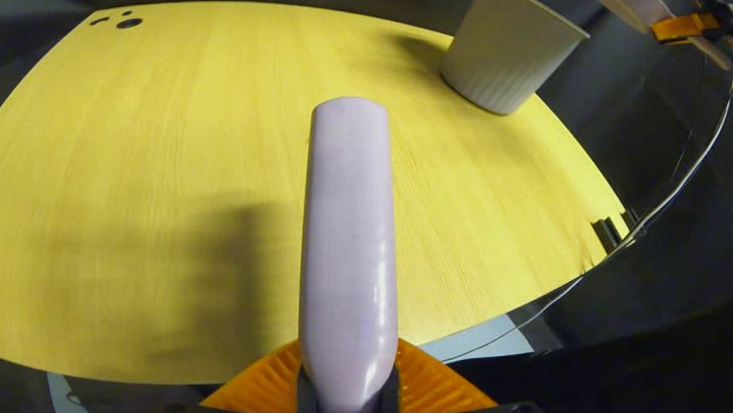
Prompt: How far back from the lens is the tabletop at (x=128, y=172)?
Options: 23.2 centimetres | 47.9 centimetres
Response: 23.2 centimetres

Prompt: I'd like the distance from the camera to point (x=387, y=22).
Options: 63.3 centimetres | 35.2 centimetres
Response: 63.3 centimetres

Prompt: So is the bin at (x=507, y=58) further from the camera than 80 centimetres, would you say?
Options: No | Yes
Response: No

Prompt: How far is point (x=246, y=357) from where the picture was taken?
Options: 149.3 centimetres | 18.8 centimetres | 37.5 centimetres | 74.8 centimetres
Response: 18.8 centimetres

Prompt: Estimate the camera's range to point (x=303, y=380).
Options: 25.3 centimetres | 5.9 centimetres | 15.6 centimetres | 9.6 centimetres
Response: 9.6 centimetres

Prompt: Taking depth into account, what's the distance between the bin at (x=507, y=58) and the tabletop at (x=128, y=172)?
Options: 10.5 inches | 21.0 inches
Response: 21.0 inches

